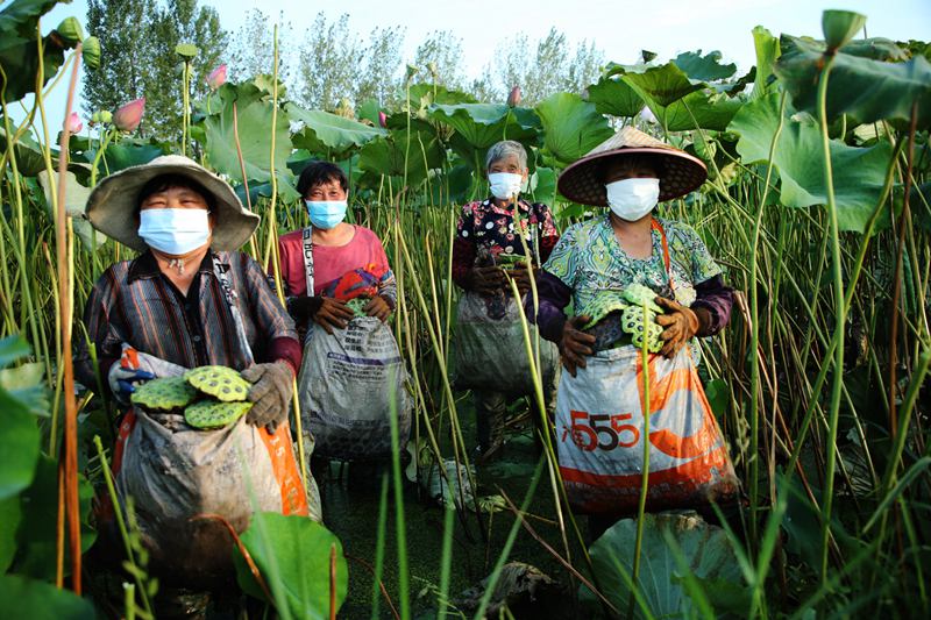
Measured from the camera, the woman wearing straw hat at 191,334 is 2.267 m away.
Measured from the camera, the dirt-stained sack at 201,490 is 1.975 m away.
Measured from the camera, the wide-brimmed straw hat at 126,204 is 2.304 m away.
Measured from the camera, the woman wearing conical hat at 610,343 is 2.355 m away.
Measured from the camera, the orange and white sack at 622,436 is 2.318 m away.
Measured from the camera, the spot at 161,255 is 2.268 m away.
